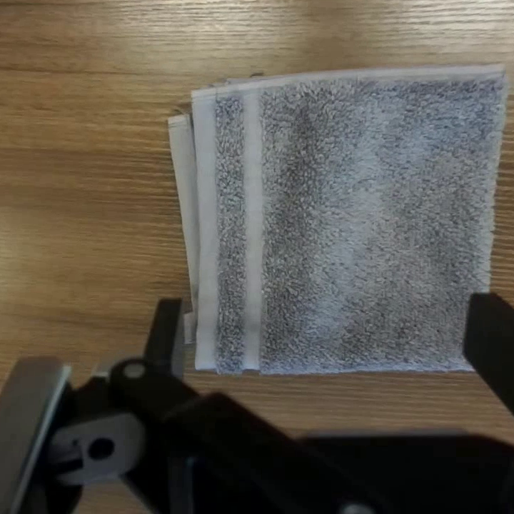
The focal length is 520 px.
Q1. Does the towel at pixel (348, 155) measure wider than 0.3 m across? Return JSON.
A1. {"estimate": false}

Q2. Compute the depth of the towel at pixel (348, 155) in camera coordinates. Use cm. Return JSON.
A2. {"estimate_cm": 26.5}

